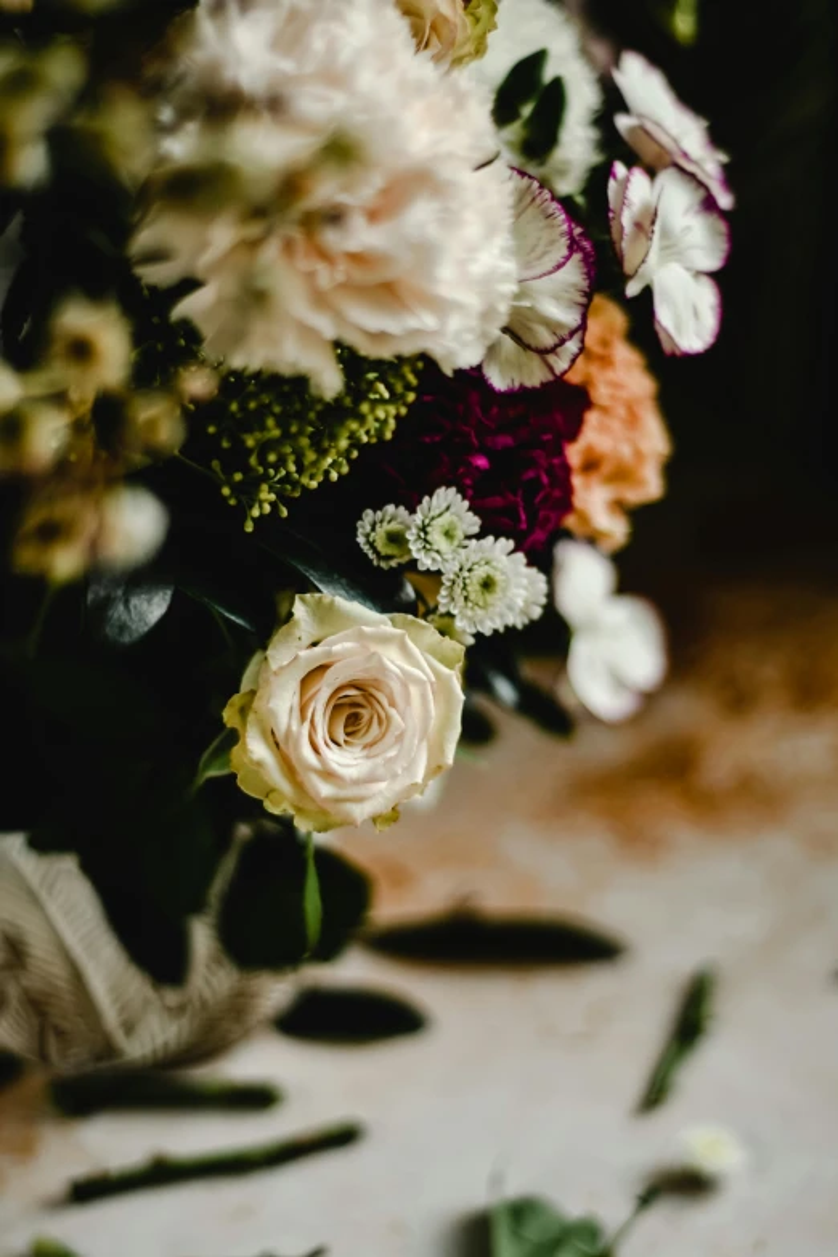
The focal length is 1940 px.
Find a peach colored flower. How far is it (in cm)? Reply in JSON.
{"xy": [614, 431], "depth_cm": 49.9}
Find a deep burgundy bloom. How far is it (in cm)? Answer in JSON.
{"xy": [487, 451], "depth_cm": 45.3}
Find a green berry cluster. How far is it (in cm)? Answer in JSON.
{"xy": [297, 429], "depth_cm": 42.4}
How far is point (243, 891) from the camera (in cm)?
54.3
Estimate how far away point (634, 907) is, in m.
0.701
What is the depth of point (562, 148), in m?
0.480
